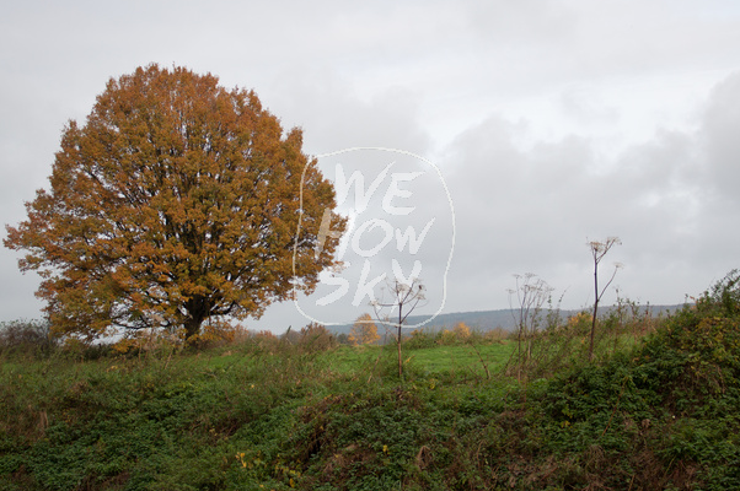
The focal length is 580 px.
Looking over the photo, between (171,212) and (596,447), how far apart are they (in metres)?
14.2

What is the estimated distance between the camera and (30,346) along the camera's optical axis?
1946 centimetres

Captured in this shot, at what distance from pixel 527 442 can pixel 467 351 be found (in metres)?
5.70

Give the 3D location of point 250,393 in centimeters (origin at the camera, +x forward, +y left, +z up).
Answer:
(1136, 235, -290)

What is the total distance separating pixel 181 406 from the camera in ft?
38.3

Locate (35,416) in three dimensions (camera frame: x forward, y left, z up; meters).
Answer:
(12.29, 7.07, -3.62)

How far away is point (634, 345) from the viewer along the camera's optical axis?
9274 millimetres

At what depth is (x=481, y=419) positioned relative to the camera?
27.8 feet

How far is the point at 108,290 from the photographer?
56.4ft

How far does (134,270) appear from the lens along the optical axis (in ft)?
56.5

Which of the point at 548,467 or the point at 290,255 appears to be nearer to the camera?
the point at 548,467

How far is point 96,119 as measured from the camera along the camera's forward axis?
1955 cm

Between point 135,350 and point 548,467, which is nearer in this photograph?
point 548,467

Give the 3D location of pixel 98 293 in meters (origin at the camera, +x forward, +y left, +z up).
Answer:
(17.09, 7.99, -1.43)

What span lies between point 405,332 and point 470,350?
258 centimetres

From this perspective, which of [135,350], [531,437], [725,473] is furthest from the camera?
[135,350]

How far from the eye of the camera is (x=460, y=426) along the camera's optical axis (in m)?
8.41

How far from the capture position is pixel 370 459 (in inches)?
329

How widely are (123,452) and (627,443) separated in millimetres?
8828

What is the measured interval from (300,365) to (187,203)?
815cm

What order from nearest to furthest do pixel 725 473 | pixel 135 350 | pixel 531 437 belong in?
pixel 725 473 < pixel 531 437 < pixel 135 350

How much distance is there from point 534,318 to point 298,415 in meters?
4.63

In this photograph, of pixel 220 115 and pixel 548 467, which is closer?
pixel 548 467
